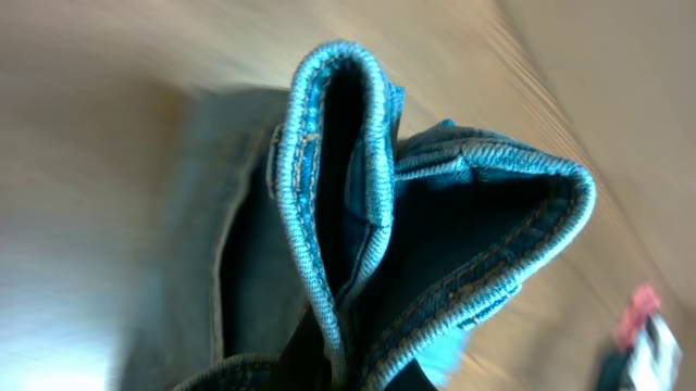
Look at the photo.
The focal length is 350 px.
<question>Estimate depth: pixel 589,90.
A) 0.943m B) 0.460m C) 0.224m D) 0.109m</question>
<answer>B</answer>
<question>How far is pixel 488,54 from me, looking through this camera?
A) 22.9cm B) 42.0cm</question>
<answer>B</answer>
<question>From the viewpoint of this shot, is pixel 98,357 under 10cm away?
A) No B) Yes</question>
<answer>A</answer>
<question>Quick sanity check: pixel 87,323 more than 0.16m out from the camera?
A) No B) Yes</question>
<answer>B</answer>
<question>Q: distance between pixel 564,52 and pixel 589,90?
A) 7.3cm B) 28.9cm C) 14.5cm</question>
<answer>A</answer>
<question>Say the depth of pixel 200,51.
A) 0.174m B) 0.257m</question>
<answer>B</answer>
